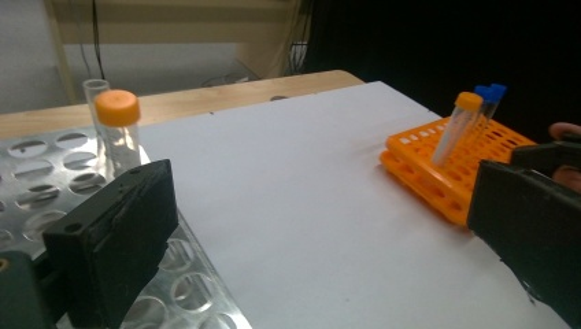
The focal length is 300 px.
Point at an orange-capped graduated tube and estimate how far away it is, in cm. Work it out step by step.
Location: (115, 102)
Endpoints: (102, 135), (136, 128)
Size in pixels = √((136 - 102)² + (135 - 128)²) = 35 px
Real size ≈ 1.9 cm
Depth = focal length · real size / size in pixels = 300 · 1.9 / 35 = 16.3 cm
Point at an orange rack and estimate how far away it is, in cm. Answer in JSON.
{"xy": [443, 184], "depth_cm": 31.3}
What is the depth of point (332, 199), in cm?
32.3
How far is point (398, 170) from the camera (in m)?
0.36
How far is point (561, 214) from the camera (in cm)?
6.6
